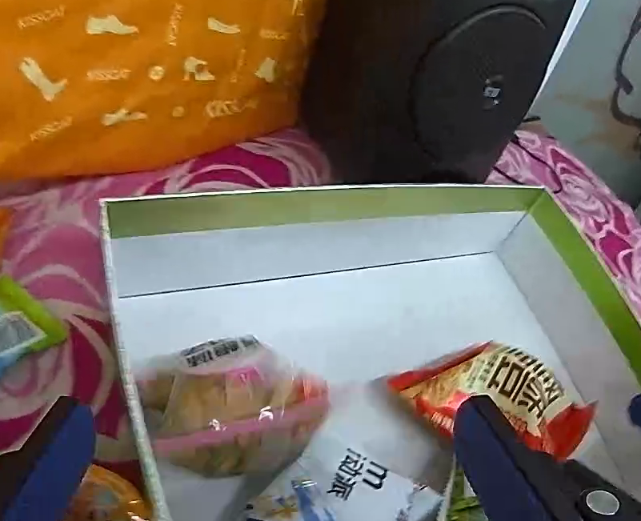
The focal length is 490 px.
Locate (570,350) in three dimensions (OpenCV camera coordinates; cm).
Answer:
(17.0, 6.0, 30.1)

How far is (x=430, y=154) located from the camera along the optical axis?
11.81 inches

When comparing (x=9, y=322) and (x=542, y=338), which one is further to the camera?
(x=542, y=338)

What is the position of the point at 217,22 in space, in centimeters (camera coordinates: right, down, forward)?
(-5.6, -13.6, 25.3)

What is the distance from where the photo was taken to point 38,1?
0.173 metres

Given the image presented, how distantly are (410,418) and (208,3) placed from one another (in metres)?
0.247

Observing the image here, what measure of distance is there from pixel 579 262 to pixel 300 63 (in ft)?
0.777

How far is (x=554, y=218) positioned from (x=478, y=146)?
71 mm

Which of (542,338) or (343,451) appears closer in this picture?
(343,451)

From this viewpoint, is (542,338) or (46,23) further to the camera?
(542,338)

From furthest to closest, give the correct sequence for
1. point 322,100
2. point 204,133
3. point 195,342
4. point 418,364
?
point 322,100 → point 204,133 → point 418,364 → point 195,342

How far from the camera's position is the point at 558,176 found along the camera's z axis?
0.496 metres

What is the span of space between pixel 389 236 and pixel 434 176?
6.7cm

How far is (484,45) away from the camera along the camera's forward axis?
25.2 cm

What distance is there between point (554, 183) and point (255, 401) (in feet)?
1.424

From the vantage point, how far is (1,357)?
6.83 inches

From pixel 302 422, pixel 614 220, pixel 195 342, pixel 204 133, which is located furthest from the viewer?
pixel 614 220

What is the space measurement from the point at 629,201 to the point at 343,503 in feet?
4.015

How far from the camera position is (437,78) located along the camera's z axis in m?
0.258

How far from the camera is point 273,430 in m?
0.167

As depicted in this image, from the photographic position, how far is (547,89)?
1.828 feet

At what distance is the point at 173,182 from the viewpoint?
0.287 m

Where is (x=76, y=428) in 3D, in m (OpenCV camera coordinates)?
(-0.051, 0.036, 0.091)
